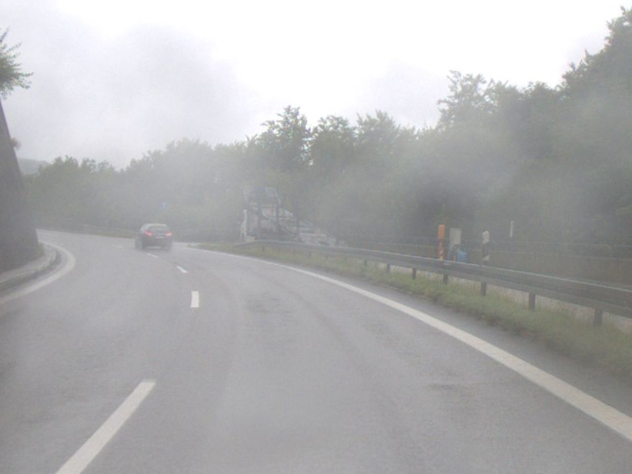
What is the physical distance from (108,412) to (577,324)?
890 cm

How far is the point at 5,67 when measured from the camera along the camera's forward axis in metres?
61.5

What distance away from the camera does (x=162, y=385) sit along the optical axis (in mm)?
12419

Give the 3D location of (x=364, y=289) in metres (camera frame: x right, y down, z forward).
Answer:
(1.22, 1.26, 31.14)

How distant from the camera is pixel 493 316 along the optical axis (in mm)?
20264

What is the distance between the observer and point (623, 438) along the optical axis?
9.28 meters

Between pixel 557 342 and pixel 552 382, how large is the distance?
360 centimetres

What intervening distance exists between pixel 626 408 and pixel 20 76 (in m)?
54.2

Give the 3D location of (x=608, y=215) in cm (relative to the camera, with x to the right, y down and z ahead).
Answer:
(1201, -82, 5047)

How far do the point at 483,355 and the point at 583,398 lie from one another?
379 cm

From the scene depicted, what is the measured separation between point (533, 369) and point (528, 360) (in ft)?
3.11

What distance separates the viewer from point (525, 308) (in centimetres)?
2078

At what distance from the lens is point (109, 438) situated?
9279 millimetres

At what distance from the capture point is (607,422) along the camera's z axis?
993 centimetres

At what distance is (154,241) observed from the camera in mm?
72893

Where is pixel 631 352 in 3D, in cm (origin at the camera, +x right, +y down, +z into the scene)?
(341, 119, 1329)

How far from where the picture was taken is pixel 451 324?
65.8 ft
